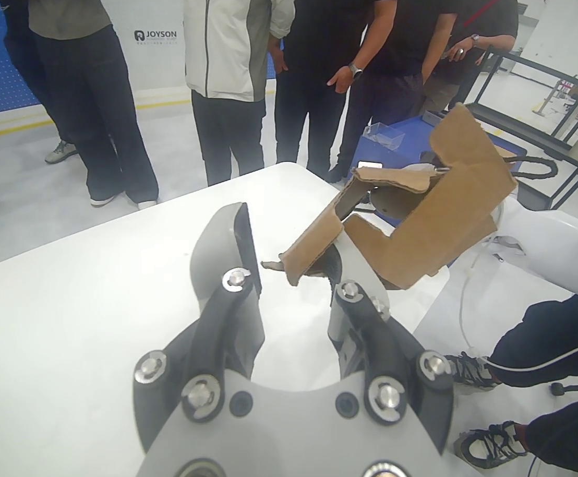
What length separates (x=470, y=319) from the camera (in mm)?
1298

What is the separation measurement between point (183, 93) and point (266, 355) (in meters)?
3.185

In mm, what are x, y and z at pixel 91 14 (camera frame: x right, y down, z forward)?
(-770, -867, 873)

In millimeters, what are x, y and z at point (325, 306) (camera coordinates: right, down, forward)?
(70, 130, 481)

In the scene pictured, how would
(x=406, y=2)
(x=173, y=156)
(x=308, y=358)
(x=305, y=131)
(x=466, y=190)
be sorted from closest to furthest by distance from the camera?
(x=466, y=190), (x=308, y=358), (x=406, y=2), (x=173, y=156), (x=305, y=131)

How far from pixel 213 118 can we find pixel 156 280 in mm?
889

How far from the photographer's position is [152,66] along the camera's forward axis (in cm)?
240.5

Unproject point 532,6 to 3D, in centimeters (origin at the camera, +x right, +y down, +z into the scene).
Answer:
(450.9, -429.6, 376.5)

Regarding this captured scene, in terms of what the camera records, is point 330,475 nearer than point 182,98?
Yes

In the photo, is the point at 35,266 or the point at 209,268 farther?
the point at 35,266

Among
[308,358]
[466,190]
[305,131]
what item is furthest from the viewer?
[305,131]

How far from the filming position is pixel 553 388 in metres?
1.055

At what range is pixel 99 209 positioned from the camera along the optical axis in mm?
1458

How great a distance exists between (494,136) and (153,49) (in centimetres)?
293.3

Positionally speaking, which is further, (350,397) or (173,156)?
(173,156)

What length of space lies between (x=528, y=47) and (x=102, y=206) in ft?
22.479

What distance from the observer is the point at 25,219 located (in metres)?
1.329

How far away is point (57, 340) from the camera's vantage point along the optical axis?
374 millimetres

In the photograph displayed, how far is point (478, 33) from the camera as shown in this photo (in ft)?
4.005

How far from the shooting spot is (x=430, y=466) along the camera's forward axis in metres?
0.047

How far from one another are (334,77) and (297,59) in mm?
187

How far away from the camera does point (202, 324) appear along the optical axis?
3.01 inches

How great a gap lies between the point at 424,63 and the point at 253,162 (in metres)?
1.004
